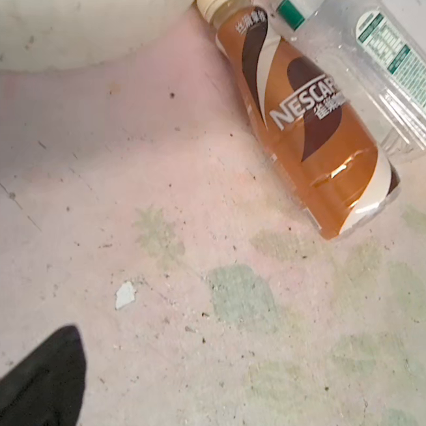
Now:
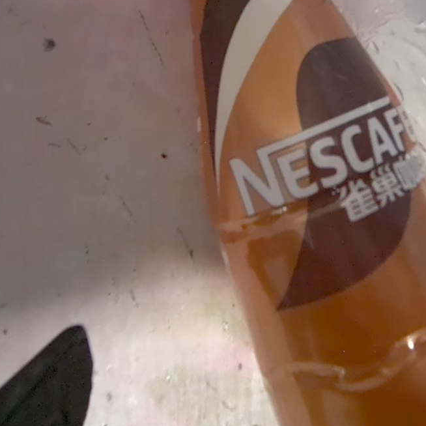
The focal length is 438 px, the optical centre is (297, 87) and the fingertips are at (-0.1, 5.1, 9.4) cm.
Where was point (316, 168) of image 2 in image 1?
[303, 103]
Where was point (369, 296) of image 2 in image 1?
[332, 140]
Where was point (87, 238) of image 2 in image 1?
[207, 177]
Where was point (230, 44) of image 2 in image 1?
[257, 69]
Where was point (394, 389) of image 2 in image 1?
[351, 171]
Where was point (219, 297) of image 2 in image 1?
[271, 198]
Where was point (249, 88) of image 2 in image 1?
[269, 84]
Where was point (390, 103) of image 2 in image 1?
[325, 76]
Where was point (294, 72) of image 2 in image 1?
[285, 73]
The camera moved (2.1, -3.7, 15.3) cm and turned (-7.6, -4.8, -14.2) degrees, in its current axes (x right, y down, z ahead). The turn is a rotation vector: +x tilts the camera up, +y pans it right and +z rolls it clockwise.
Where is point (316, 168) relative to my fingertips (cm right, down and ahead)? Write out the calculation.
Match in image 1: (303, 103)
Lens distortion: small
With the camera's turn undone = (303, 103) rotated by (7.6, 4.8, 14.2) degrees = (343, 51)
Shift in y = 51 - 168 = -117 px
Pixels from centre = 51 - 87 = -36 px
Depth = (focal length * move down - pixels from centre * move ahead) / shift = (438 * (-3.7) - (-36) * 15.3) / (-117) = (-1620.6 - (-550.8)) / (-117) = -1069.8 / (-117) = 9.1 cm
Right of the camera = (x - centre x) * depth / focal length = (316 - 297) * 9.1 / 438 = 0.4 cm
Down from the camera = (y - centre y) * depth / focal length = (168 - 87) * 9.1 / 438 = 1.7 cm
Offset = (right, down, depth) - fingertips = (0.4, 1.7, 9.1) - (-0.1, 5.1, 9.4) = (0.5, -3.4, -0.3) cm
Would the fingertips close on that exact spot? no
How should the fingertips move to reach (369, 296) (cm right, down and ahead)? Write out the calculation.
Match in image 1: (332, 140)
Lens distortion: small
With the camera's turn undone = (332, 140) rotated by (7.6, 4.8, 14.2) degrees = (362, 94)
Shift in y = 94 - 296 = -202 px
Pixels from centre = 94 - 87 = 7 px
Depth = (focal length * move down - pixels from centre * move ahead) / shift = (438 * (-3.7) - 7 * 15.3) / (-202) = (-1620.6 - 107.1) / (-202) = -1727.7 / (-202) = 8.6 cm
Right of the camera ≈ 1.4 cm
Down from the camera ≈ 3.8 cm
Offset = (right, down, depth) - fingertips = (1.4, 3.8, 8.6) - (-0.1, 5.1, 9.4) = (1.5, -1.3, -0.8) cm
Would the fingertips close on that exact spot? maybe
